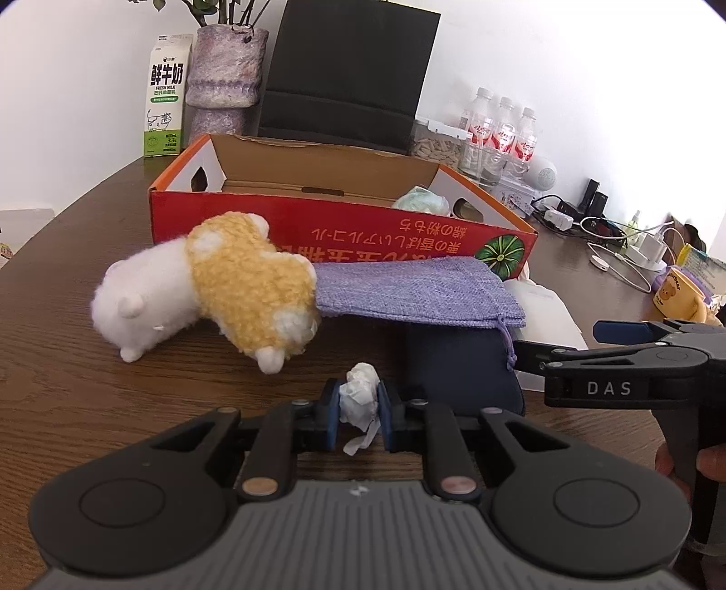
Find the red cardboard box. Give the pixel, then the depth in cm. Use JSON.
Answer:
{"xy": [345, 229], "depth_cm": 23.5}

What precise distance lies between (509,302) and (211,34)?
555 mm

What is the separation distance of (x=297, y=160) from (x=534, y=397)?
14.81 inches

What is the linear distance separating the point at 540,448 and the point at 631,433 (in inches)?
8.69

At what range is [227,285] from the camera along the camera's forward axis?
158 mm

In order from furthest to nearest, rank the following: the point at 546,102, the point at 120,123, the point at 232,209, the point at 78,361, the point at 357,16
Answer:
the point at 546,102 > the point at 120,123 > the point at 357,16 > the point at 232,209 > the point at 78,361

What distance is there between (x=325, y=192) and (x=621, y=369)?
40.1cm

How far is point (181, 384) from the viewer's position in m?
0.162

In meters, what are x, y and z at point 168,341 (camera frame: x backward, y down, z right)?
(-0.183, 0.023, -0.117)

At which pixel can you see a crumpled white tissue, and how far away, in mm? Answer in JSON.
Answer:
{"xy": [361, 394], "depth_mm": 129}

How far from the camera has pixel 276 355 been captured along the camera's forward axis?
15.4 cm

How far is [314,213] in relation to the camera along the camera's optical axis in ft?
0.726

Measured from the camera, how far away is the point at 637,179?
717 millimetres

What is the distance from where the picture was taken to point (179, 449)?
7.3 cm

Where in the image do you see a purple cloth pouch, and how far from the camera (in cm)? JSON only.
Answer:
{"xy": [409, 291], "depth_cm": 19.1}

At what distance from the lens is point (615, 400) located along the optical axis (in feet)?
0.358

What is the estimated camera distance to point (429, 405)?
0.325ft

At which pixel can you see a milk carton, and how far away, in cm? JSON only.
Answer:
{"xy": [164, 98], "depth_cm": 43.0}

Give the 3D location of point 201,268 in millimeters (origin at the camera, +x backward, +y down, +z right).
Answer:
(-164, -19, -83)

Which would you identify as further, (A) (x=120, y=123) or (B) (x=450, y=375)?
(A) (x=120, y=123)

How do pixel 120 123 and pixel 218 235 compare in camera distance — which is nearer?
pixel 218 235
